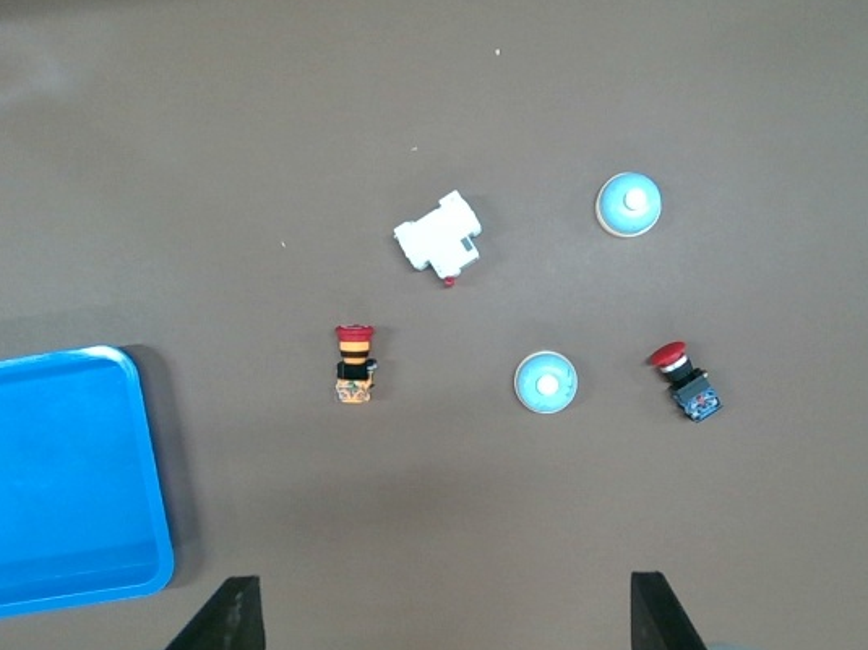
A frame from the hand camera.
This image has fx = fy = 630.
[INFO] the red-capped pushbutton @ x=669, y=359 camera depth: 24 inches.
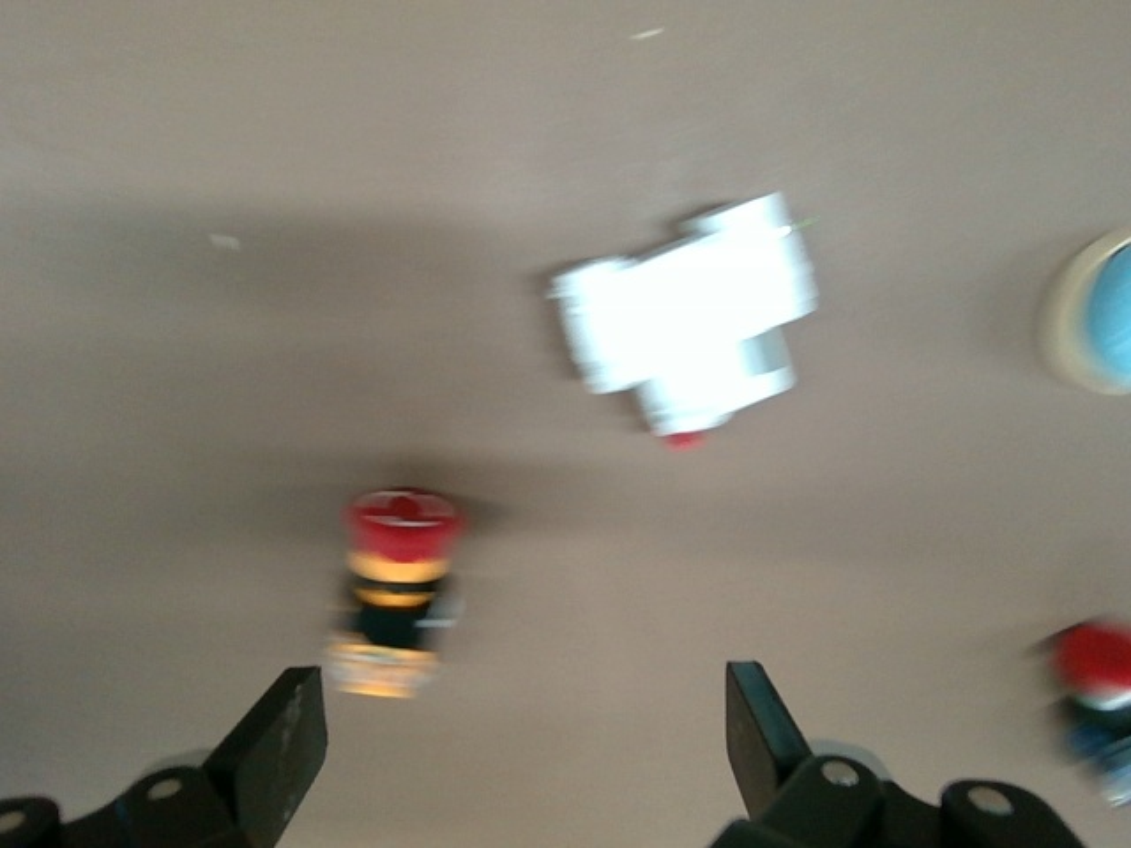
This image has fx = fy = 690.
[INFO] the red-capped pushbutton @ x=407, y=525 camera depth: 10 inches.
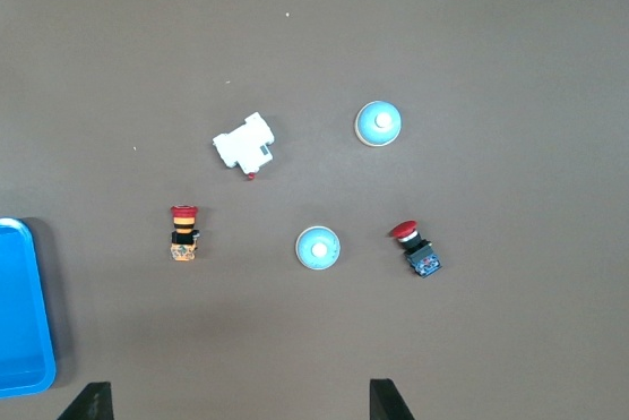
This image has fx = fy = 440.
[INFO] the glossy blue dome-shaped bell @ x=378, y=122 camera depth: 24 inches.
